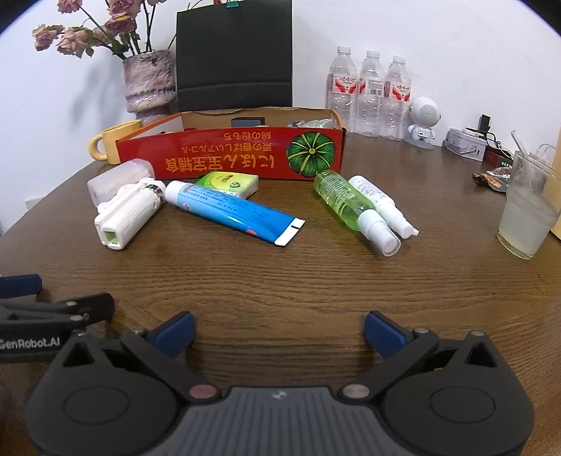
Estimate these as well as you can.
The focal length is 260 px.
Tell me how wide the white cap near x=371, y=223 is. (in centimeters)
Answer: 1.9cm.
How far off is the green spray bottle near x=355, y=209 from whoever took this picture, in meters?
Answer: 0.221m.
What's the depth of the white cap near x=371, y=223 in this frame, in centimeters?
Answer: 20.3cm.
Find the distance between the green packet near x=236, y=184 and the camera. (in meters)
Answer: 0.271m.
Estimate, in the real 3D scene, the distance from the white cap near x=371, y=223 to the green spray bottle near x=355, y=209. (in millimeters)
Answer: 24mm.
